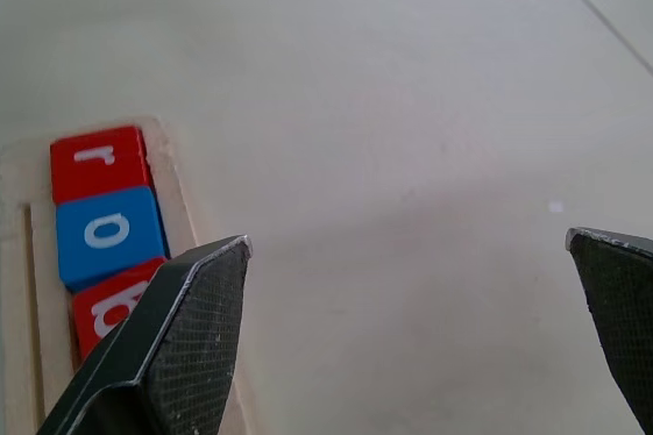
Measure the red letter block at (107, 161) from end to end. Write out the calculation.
Physical size ~ 3.2 cm
Edge pixels: (51, 173), (145, 154)
Size in the image = sqrt((145 - 51)**2 + (173 - 154)**2) = 96 px
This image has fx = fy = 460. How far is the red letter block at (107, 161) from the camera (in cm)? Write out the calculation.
Distance = focal length * physical size / size in the image = 460 * 3.2 / 96 = 15.3 cm
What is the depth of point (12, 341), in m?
0.133
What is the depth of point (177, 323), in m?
0.065
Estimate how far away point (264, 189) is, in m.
0.176
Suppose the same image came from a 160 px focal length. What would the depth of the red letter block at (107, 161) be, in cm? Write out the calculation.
Distance = focal length * physical size / size in the image = 160 * 3.2 / 96 = 5.3 cm
